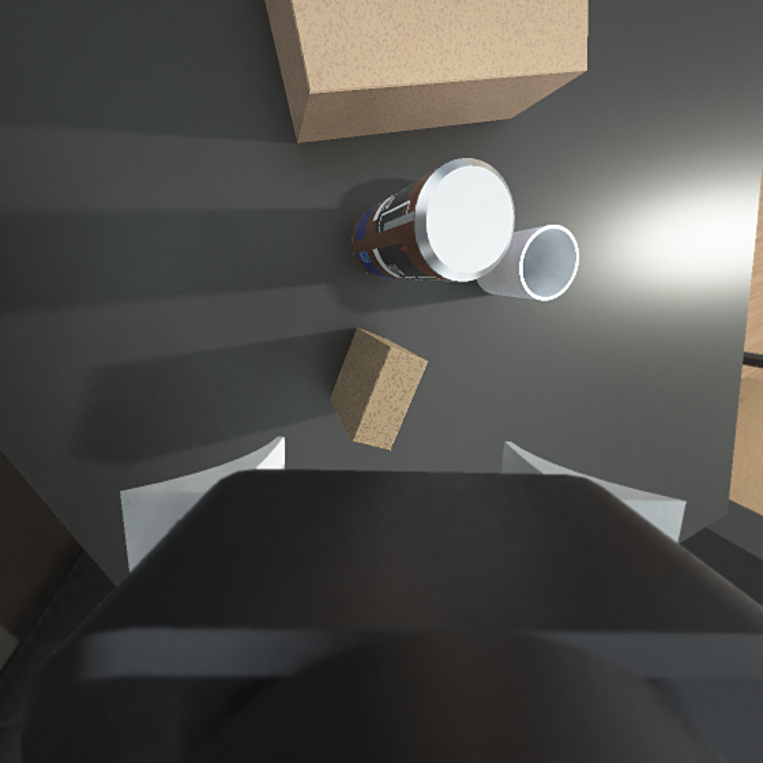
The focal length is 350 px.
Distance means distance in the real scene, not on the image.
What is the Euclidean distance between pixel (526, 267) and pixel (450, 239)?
19.1 centimeters
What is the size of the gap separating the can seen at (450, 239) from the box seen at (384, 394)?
4.3 centimeters
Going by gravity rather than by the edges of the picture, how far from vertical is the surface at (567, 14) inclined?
90 deg
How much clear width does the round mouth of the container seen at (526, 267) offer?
4.9 centimeters
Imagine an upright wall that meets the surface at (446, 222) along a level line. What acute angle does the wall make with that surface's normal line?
0 deg
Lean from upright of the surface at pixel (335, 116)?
0 deg
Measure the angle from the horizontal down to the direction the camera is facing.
66 deg
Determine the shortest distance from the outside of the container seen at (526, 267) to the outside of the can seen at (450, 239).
5.9 centimeters
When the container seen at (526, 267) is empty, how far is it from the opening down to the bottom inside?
5.8 centimeters
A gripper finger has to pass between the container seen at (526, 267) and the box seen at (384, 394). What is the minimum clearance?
9.7 centimeters
